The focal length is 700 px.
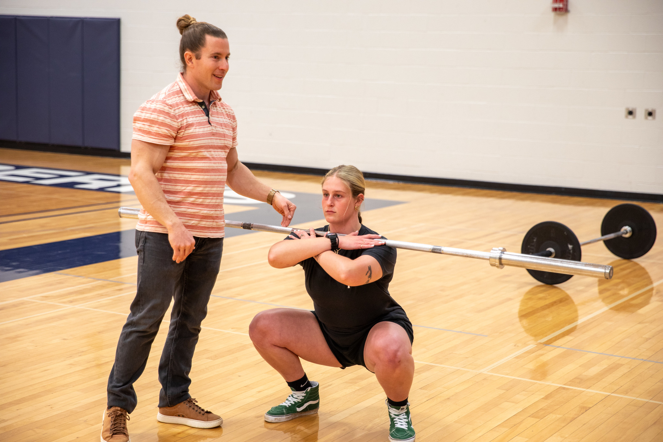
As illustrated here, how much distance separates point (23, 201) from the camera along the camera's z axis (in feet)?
25.7

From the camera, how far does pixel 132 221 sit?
7.23m

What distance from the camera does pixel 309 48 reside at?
433 inches

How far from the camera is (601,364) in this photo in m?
3.41

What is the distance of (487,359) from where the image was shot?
3.48 meters

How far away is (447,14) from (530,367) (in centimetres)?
771

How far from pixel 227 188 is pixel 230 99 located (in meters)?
2.57

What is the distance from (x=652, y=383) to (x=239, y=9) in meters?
9.68

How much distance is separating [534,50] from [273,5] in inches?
165

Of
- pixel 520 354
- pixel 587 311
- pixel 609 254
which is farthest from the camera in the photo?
pixel 609 254

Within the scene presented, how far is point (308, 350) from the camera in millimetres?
2633

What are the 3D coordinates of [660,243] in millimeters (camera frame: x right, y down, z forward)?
(3125, 215, 6609)

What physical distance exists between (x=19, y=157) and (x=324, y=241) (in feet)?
36.9

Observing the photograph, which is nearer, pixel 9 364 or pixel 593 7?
pixel 9 364

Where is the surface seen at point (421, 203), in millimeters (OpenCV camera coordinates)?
(1134, -216, 8742)

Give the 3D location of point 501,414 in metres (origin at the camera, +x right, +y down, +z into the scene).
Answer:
(0.68, 0.78, 2.79)

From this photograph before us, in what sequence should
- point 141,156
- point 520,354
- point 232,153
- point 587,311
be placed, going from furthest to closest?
point 587,311 > point 520,354 > point 232,153 > point 141,156

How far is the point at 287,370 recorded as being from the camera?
268cm

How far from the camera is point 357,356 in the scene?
2.56 metres

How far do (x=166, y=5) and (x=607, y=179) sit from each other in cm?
758

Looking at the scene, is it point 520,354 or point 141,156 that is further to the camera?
point 520,354

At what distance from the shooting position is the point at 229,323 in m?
3.96
